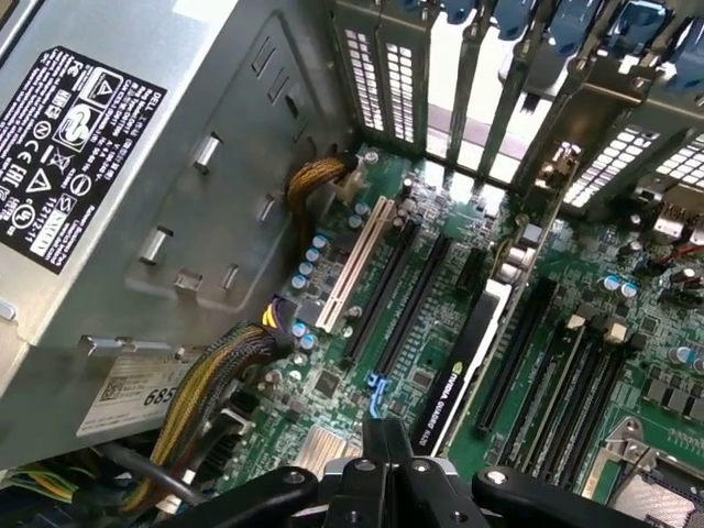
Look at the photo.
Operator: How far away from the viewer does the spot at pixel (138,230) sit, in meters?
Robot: About 0.141 meters from the camera.
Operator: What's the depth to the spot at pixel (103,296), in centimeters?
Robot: The spot at pixel (103,296) sits about 13.9 centimeters away.
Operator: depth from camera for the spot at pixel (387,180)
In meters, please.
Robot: Around 0.271 meters.
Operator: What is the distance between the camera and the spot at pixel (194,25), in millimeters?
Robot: The camera is 136 millimeters from the spot at pixel (194,25).
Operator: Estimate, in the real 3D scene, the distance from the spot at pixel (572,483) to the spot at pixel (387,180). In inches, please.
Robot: Approximately 7.7 inches.
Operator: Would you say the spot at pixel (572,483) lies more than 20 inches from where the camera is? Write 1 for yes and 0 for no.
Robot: 0
